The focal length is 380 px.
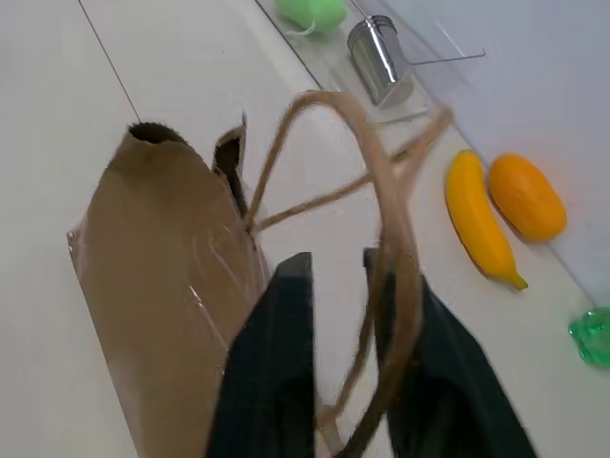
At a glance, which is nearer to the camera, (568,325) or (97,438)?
(97,438)

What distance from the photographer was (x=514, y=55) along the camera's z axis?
0.442 m

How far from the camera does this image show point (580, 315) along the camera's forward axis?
44.4 centimetres

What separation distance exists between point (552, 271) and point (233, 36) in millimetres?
472

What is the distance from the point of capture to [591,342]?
15.79 inches

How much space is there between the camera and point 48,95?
0.283m

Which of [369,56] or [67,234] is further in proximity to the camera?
[369,56]

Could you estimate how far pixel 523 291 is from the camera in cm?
42.1

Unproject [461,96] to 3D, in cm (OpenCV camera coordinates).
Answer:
(21.4, -17.7, 50.3)

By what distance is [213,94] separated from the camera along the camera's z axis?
35.6 centimetres

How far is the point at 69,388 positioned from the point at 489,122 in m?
0.520

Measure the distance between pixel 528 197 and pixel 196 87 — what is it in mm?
388

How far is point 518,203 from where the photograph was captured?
1.466 feet

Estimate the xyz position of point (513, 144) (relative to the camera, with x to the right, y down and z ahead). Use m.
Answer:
(0.268, -0.107, 0.476)

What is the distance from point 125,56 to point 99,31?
0.108 feet

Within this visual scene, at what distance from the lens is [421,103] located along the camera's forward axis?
51.2cm
